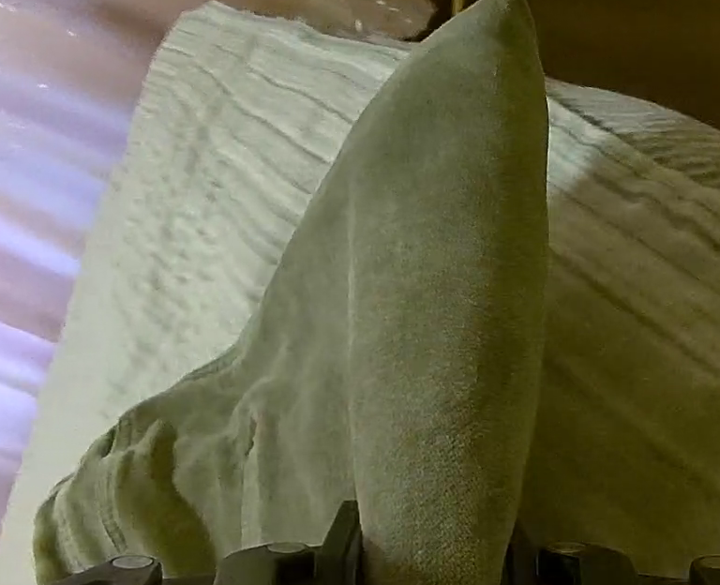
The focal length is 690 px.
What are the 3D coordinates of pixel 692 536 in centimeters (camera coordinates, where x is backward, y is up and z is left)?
(-15.1, -5.9, -8.1)

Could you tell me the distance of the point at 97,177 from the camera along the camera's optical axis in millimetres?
1469

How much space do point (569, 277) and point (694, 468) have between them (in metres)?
0.07

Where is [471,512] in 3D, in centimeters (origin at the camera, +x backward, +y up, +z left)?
(-10.1, -3.3, -1.7)

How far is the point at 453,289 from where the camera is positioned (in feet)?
0.40

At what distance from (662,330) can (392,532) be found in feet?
0.37

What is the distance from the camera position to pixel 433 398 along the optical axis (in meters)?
0.11

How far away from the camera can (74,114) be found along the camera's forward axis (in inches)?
54.97

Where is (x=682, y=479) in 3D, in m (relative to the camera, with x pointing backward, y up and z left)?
(-0.159, -0.047, -0.081)

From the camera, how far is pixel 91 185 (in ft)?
4.83

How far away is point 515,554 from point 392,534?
0.02 m

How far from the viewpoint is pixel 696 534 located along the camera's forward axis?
0.15 meters

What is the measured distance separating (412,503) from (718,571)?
0.05 metres

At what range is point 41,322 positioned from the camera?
60.67 inches

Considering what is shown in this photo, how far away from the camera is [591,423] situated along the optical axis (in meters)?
0.18

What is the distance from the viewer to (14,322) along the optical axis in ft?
4.96
